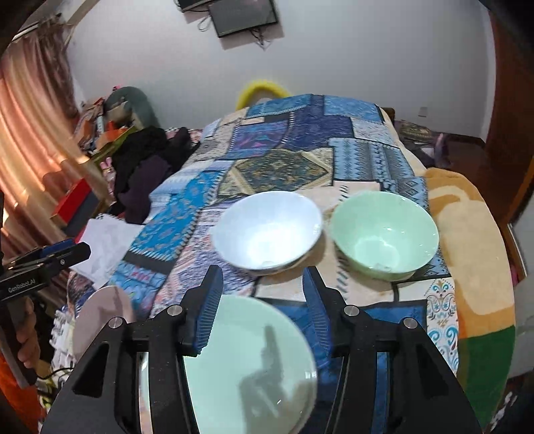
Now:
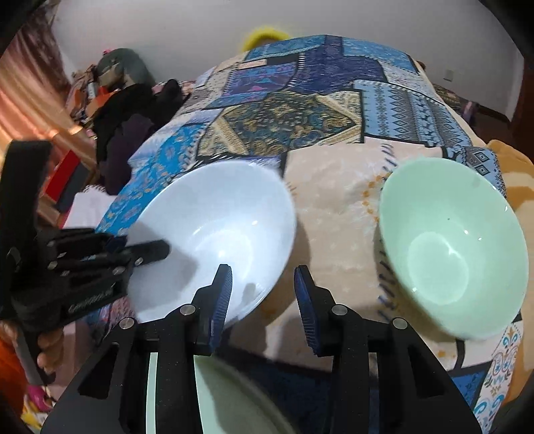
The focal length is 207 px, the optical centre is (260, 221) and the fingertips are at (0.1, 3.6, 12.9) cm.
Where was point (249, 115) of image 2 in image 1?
[255, 168]
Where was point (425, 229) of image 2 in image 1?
[367, 234]
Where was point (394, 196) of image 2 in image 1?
[342, 216]
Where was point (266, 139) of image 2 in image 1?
[268, 185]
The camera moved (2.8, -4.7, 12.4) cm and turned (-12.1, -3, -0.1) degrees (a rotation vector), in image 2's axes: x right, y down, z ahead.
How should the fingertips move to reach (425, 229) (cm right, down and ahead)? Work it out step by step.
Match in image 1: (367, 234)
Lens distortion: too large to triangulate
Estimated depth ≈ 13.2 cm
Right of the camera ≈ 13.8 cm
Down from the camera ≈ 0.6 cm
From the fingertips = (right, down, depth) - fingertips = (13.8, 0.6, 13.2) - (0.1, 3.6, 12.9) = (13.7, -3.0, 0.3) cm
Would the fingertips close on that exact spot? no
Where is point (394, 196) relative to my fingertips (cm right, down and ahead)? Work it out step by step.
Match in image 1: (342, 216)
Lens distortion: too large to triangulate
Estimated depth ≈ 11.9 cm
Right of the camera ≈ 9.1 cm
Down from the camera ≈ -1.8 cm
From the fingertips = (right, down, depth) - fingertips = (9.1, -1.8, 11.9) - (0.1, 3.6, 12.9) = (9.0, -5.4, -1.0) cm
Would the fingertips close on that exact spot? no
